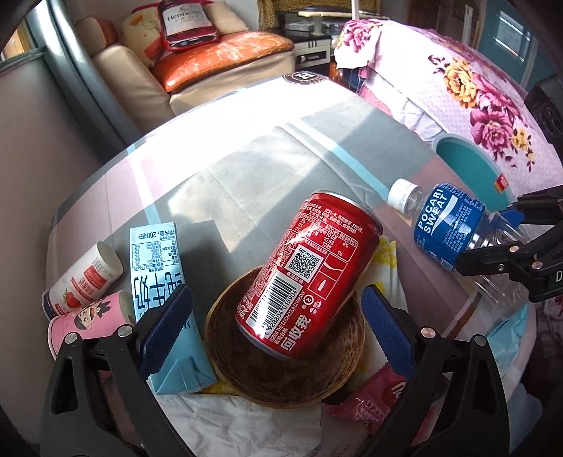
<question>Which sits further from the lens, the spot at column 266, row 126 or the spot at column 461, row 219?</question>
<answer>the spot at column 266, row 126</answer>
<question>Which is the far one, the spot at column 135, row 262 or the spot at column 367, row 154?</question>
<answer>the spot at column 367, row 154</answer>
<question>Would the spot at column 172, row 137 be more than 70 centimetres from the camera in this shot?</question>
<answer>no</answer>
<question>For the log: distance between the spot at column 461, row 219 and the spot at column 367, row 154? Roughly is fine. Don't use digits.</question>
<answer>fourteen centimetres</answer>
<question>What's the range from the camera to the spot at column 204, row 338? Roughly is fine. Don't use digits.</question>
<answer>eleven centimetres</answer>
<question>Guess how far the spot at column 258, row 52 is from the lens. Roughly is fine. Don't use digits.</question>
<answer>seventy-one centimetres</answer>
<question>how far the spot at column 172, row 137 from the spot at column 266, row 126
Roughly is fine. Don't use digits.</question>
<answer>fourteen centimetres</answer>
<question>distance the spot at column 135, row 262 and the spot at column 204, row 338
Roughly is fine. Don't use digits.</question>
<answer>seven centimetres</answer>
